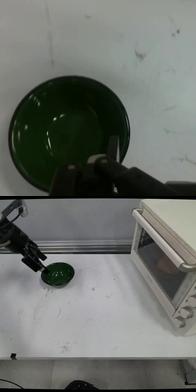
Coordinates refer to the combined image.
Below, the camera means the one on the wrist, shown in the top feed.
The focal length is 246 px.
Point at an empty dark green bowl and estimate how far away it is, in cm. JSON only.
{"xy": [67, 130], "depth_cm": 37.3}
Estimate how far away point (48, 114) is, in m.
0.364
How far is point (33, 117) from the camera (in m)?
0.349
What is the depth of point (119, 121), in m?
0.357
